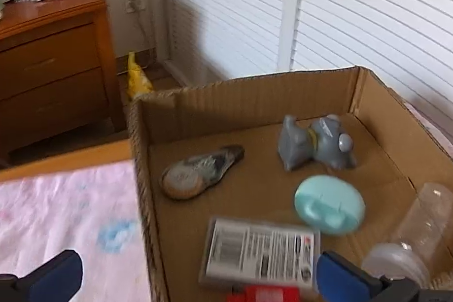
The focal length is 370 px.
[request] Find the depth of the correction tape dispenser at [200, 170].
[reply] 329mm
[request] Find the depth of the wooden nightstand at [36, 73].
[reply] 971mm
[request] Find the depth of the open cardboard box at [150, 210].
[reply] 252mm
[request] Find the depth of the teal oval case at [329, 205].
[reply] 275mm
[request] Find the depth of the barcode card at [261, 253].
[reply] 263mm
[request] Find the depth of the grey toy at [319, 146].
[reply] 322mm
